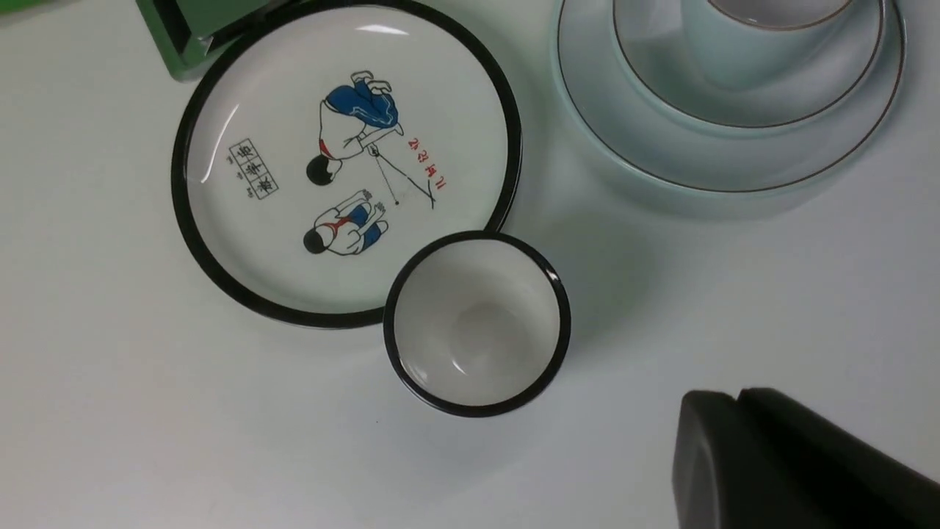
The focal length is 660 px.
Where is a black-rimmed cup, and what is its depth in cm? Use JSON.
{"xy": [478, 309], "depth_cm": 32.6}
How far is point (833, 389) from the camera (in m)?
0.325
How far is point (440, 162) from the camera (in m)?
0.368
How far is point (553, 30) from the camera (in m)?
0.366
